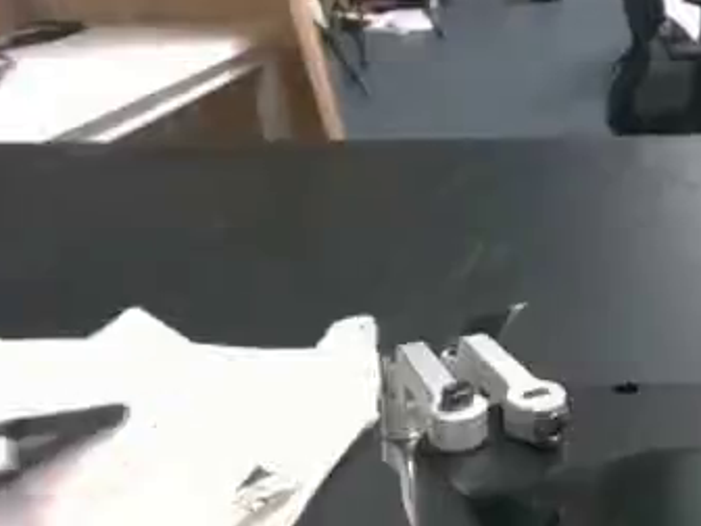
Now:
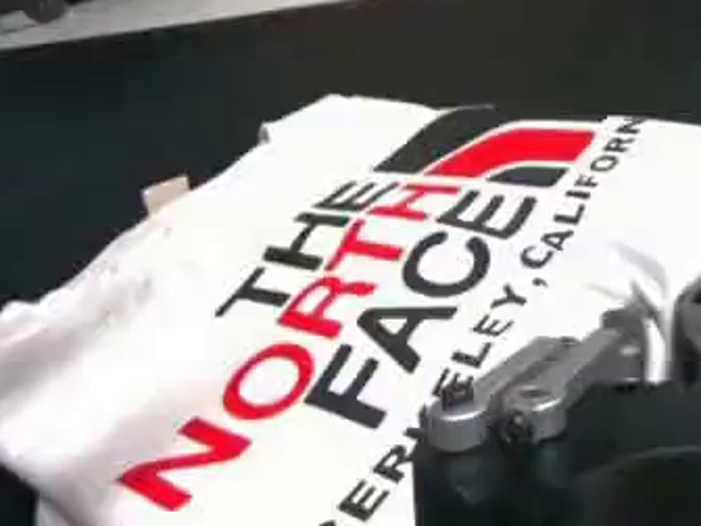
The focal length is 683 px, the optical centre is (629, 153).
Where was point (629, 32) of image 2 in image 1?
[212, 222]
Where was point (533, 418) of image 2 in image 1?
moved
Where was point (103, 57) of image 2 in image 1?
out of view
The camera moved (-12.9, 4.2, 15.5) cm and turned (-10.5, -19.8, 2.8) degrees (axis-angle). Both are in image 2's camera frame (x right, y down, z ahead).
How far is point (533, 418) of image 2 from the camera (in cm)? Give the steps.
In image 1: it moved, so can't triangulate
Estimated depth ≈ 12.2 cm
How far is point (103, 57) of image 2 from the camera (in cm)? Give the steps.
In image 1: out of view, so can't triangulate
Estimated depth ≈ 82.2 cm
